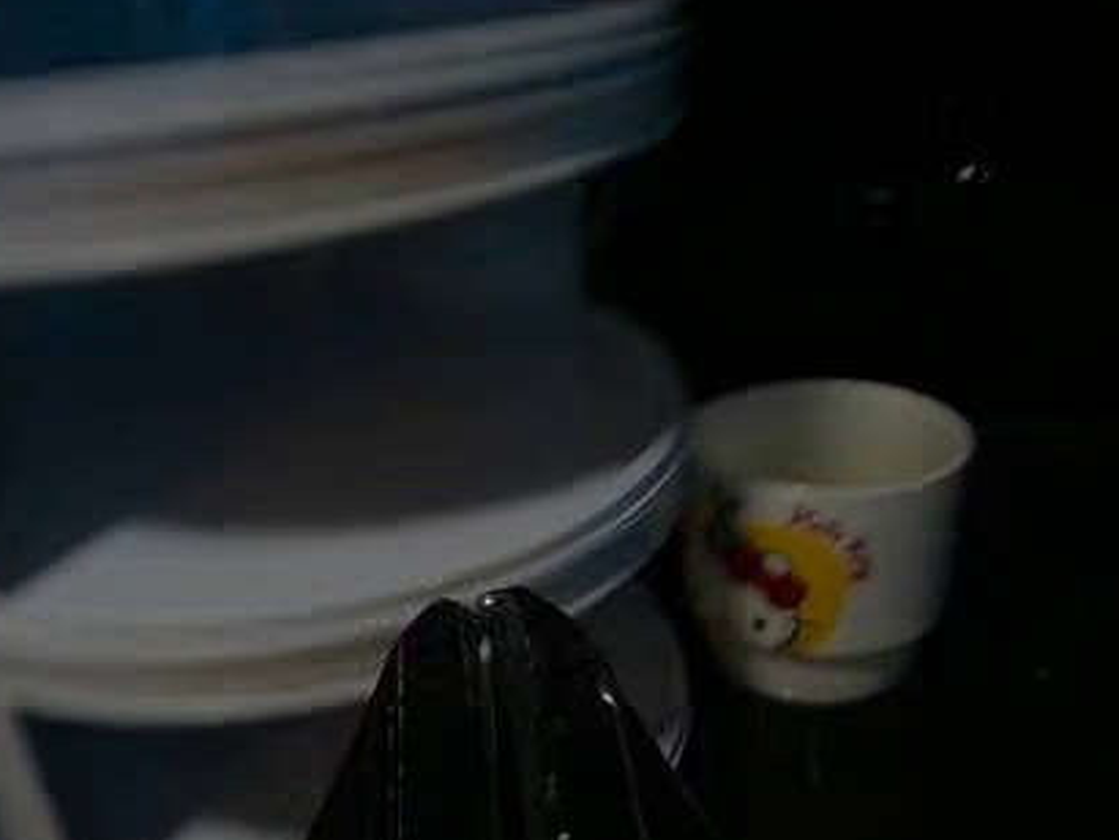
0.06 m: is the small cup wider than that? Yes or no? yes
If you measured the small cup with a tape, what would you get along its longest side in metres? about 0.116 m
Estimate how far from the lens the small cup is. Answer in metres. about 0.363 m
